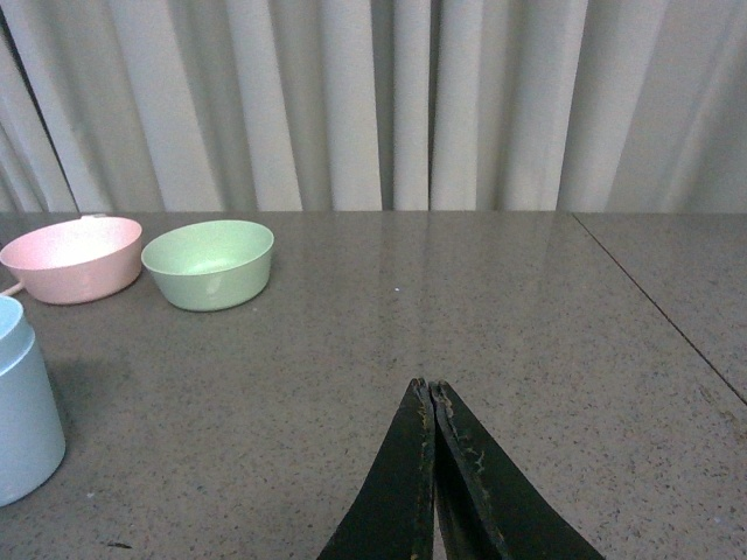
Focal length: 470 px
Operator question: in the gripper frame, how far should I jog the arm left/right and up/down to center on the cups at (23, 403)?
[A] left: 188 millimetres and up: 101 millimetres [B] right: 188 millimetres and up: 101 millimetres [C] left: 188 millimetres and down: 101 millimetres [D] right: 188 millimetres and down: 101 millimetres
[C] left: 188 millimetres and down: 101 millimetres
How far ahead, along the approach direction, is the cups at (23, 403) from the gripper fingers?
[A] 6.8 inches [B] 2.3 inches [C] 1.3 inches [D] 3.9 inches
[D] 3.9 inches
